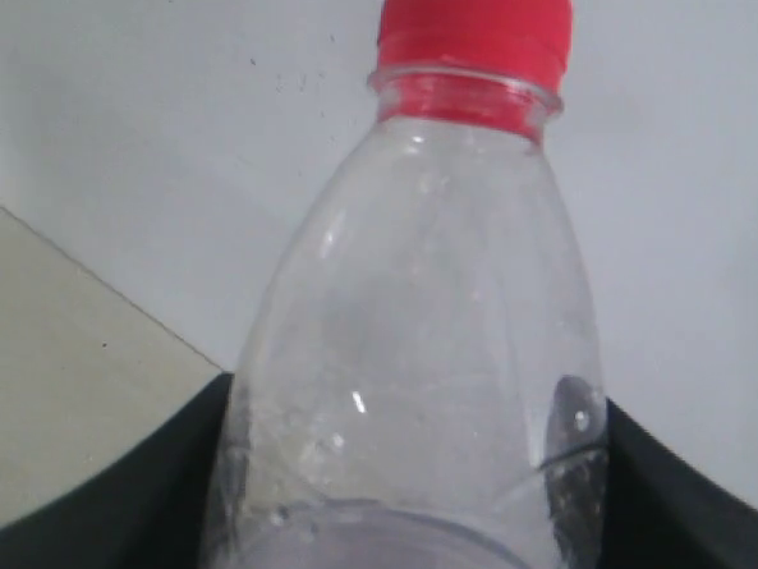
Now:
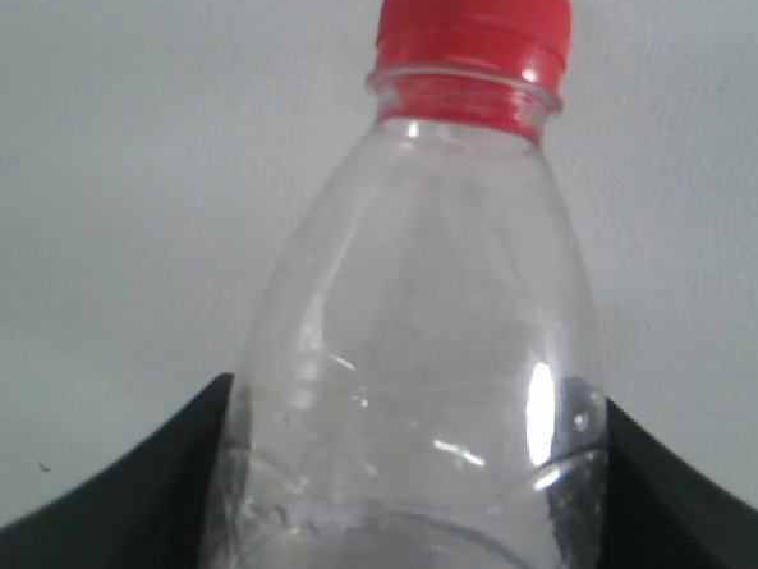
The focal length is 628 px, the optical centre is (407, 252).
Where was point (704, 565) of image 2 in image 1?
on the gripper
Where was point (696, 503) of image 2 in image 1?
on the gripper
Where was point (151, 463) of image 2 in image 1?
on the gripper
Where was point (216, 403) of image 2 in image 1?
on the gripper
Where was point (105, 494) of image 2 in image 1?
on the gripper
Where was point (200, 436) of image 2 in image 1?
on the gripper
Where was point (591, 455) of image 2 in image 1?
on the gripper
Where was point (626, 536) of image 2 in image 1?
on the gripper
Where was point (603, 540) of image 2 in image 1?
on the gripper
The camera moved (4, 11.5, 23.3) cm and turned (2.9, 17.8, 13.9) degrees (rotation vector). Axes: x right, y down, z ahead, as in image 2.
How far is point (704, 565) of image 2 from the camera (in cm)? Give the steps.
Same point in image 1: it moves with the camera, so can't triangulate
Estimated depth ≈ 6.2 cm
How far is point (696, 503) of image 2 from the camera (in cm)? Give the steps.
Same point in image 1: it moves with the camera, so can't triangulate
Estimated depth ≈ 7.6 cm
